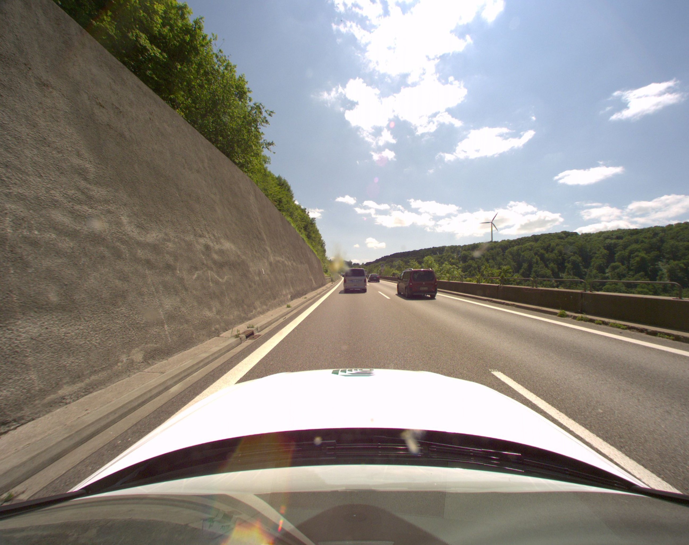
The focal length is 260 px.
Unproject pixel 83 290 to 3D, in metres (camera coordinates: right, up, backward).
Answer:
(-3.42, -0.25, -3.32)

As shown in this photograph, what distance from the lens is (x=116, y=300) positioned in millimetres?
3718

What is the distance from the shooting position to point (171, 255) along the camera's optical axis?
16.8 feet

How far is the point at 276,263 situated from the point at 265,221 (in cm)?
211

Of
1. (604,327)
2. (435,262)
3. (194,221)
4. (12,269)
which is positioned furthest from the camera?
(435,262)

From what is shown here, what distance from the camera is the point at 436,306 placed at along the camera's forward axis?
39.1ft

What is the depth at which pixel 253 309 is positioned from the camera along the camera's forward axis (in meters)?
8.26

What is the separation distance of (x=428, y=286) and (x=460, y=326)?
7.78 metres

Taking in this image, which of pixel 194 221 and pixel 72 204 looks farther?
pixel 194 221

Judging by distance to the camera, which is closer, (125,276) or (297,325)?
(125,276)

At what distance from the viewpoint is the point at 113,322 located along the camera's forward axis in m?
3.60

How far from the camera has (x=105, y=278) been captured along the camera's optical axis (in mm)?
3637

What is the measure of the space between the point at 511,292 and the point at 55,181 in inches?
594

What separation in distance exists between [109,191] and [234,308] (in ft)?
12.1

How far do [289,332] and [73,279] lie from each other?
4224 millimetres

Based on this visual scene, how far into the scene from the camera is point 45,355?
274cm

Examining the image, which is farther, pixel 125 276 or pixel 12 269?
pixel 125 276

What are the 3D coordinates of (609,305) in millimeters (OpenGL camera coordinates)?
(7844, -1009, -7757)

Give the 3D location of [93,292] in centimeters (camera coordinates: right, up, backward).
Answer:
(-340, -28, -342)

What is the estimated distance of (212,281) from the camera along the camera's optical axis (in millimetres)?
6352

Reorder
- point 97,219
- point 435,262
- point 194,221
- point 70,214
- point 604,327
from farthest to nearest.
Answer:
point 435,262, point 604,327, point 194,221, point 97,219, point 70,214

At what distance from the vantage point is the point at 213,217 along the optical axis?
743 centimetres

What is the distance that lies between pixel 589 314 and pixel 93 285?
39.7 feet
